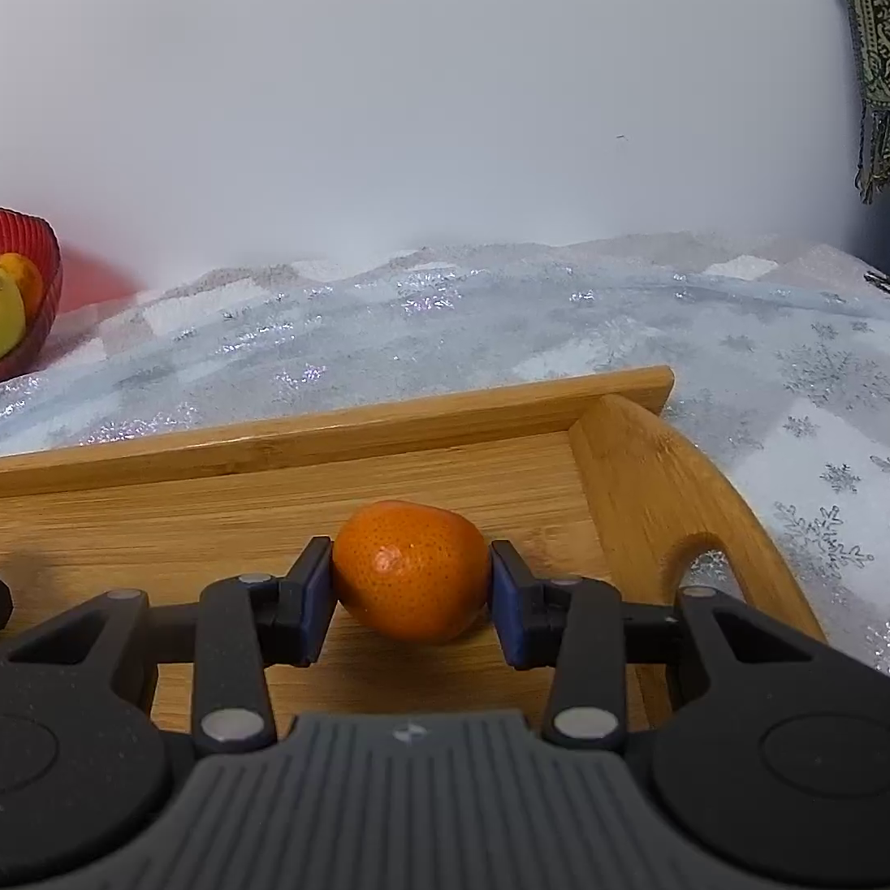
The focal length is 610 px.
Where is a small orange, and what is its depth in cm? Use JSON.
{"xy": [412, 567], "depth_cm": 12.2}
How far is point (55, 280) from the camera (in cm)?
41.9
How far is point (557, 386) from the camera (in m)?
0.22
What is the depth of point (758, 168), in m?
0.45
